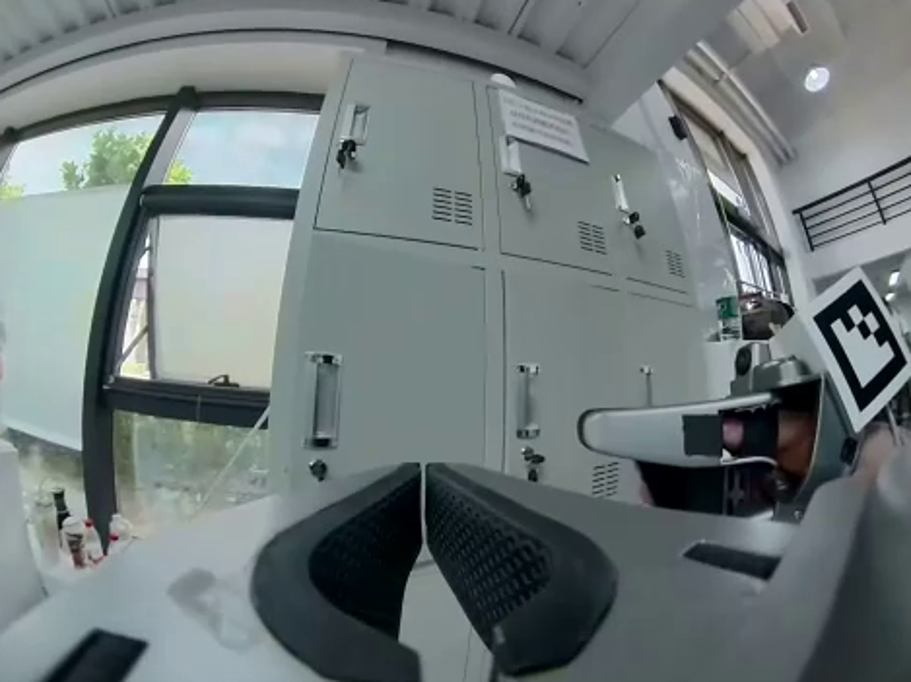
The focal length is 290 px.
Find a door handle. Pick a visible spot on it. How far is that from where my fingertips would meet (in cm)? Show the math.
Where the fingertips would meet: pixel (434, 456), depth ≈ 11.0 cm
Door handle: pixel (325, 366), depth ≈ 33.5 cm
Forward = object depth − fingertip depth = 33.5 − 11.0 = 22.5 cm
Right of the fingertips ≈ -11.2 cm
Down from the fingertips ≈ -0.1 cm
Total distance = √(forward² + right² + down²) = √(22.5² + (-11.2)² + (-0.1)²) = 25.1 cm
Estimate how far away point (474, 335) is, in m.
0.414
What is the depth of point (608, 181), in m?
0.560
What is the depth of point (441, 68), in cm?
51.7
